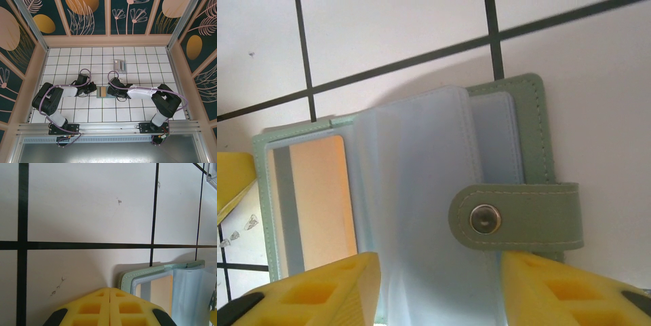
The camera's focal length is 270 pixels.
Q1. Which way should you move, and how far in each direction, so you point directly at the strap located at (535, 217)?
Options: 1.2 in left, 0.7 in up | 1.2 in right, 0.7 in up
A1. 1.2 in right, 0.7 in up

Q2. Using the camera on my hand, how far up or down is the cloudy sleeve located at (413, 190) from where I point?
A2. 0.5 in up

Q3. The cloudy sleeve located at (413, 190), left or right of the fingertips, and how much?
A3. 0.4 in left

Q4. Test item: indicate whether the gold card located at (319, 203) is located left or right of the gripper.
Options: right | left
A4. left

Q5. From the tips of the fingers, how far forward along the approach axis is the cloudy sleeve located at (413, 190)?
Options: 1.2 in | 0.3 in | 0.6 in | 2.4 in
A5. 1.2 in

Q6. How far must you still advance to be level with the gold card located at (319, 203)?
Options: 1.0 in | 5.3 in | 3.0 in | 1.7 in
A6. 1.7 in

